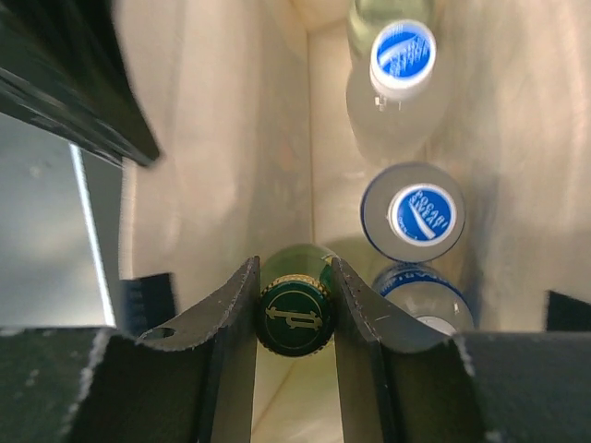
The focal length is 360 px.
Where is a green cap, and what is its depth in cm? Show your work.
Location: (296, 311)
Endpoints: (256, 315), (334, 315)
Size in the image = 334 − 256 = 78 px
Physical size ≈ 1.9 cm
Distance from the camera = focal length × physical size ÷ size in the image = 360 × 1.9 ÷ 78 = 8.8 cm
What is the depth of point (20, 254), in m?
0.468
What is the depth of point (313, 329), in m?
0.077
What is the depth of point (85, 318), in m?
0.454
